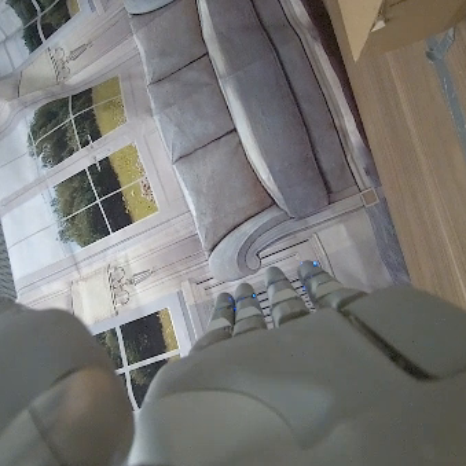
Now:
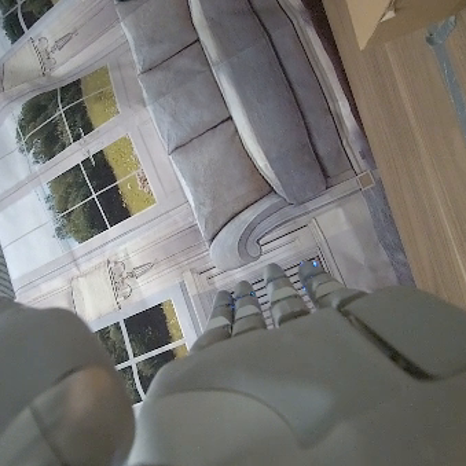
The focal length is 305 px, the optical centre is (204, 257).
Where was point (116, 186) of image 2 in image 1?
[120, 192]
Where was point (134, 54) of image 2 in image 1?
[144, 65]
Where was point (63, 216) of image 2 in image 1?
[67, 220]
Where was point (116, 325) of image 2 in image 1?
[112, 330]
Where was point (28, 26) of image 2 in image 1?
[46, 37]
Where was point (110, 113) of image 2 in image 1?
[118, 121]
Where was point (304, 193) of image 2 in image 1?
[306, 207]
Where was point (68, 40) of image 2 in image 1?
[82, 51]
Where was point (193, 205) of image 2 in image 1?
[194, 215]
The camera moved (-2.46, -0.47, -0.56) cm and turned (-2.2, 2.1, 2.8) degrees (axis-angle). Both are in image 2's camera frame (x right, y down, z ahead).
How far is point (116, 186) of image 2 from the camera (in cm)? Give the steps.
In image 1: (120, 192)
Lens distortion: small, but non-square pixels can throw off triangulation
Estimated depth ≈ 67.4 cm
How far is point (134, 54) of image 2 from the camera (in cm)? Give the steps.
In image 1: (144, 65)
Lens distortion: small, but non-square pixels can throw off triangulation
Estimated depth ≈ 69.2 cm
